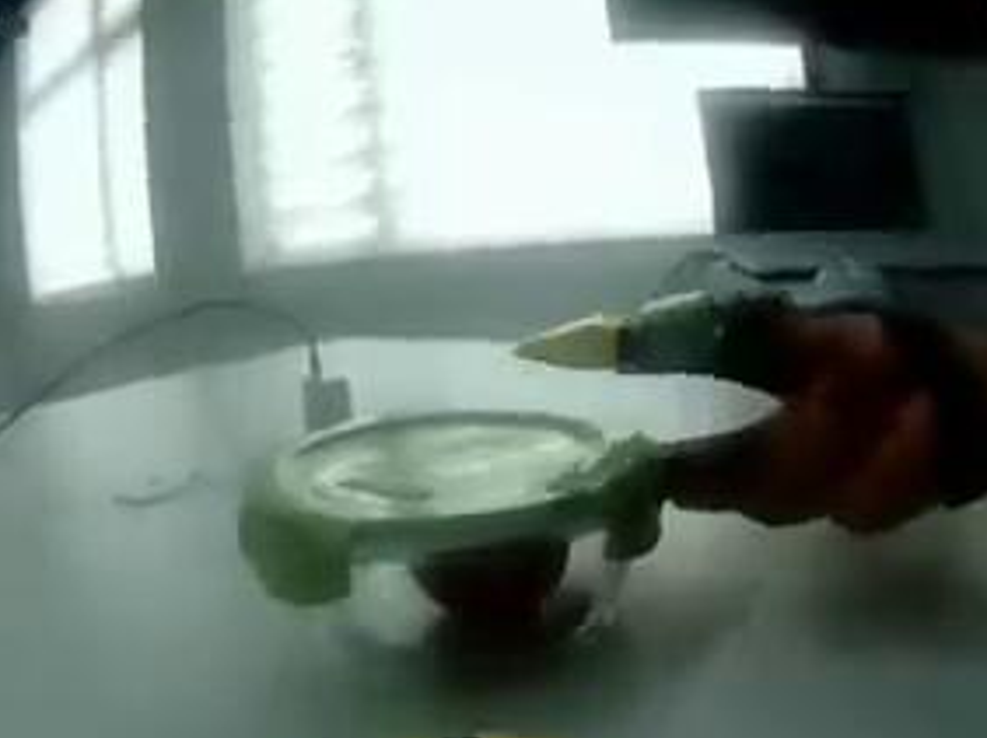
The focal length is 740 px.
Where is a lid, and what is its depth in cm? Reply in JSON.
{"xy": [383, 491], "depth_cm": 27.6}
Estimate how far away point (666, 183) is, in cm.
151.4
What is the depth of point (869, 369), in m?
0.258
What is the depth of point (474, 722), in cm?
24.3
